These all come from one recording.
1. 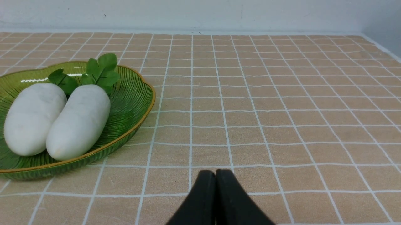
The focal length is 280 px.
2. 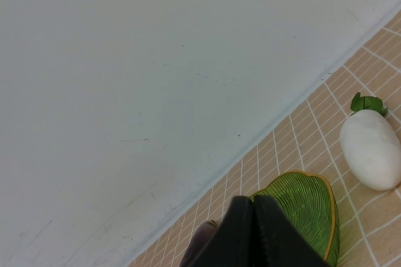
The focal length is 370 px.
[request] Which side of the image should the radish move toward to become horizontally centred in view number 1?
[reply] right
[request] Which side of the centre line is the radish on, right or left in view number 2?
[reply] right
